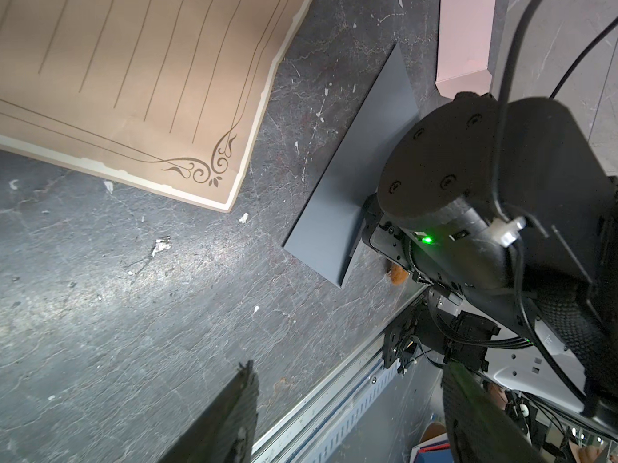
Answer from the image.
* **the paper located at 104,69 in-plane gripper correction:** 0.107m left and 0.083m up.
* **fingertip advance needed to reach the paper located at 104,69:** 0.081m.
